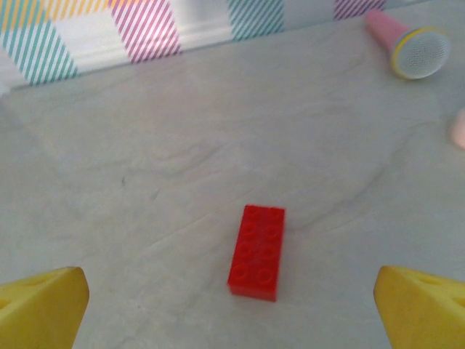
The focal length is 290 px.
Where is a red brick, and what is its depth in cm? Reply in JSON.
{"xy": [257, 251], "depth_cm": 19.2}
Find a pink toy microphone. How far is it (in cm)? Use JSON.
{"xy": [407, 47], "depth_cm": 30.3}
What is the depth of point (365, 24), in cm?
43.5
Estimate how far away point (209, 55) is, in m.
0.440
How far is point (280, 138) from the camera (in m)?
0.294
